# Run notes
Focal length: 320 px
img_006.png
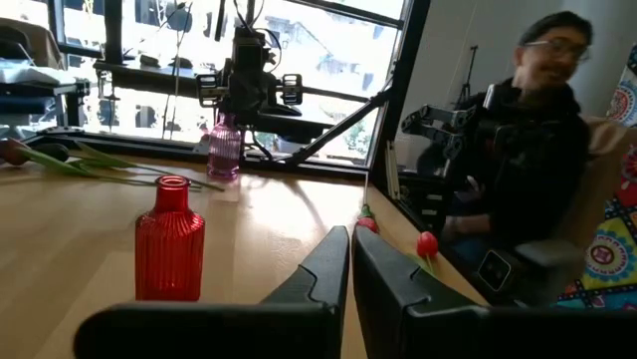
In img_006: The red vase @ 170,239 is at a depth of 28.2 centimetres.
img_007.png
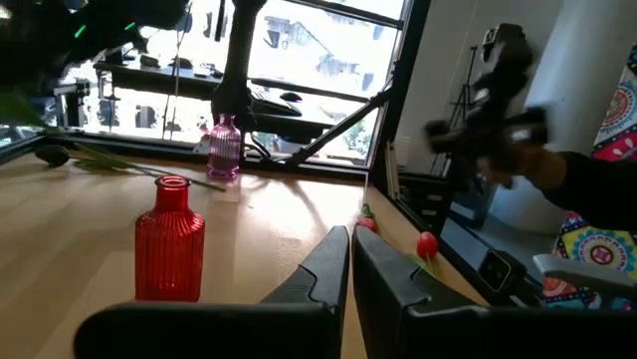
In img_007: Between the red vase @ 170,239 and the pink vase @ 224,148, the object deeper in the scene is the pink vase.
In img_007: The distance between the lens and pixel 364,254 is 8.4 centimetres.
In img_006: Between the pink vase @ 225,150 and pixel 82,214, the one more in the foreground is pixel 82,214.
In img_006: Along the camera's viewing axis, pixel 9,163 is 53.0 centimetres out.
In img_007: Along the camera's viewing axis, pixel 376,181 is 81.0 centimetres out.
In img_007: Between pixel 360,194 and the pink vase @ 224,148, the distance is 30.6 centimetres.
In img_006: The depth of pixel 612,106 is 200.8 centimetres.
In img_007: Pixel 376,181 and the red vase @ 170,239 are 59.6 centimetres apart.
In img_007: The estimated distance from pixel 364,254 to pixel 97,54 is 42.3 centimetres.
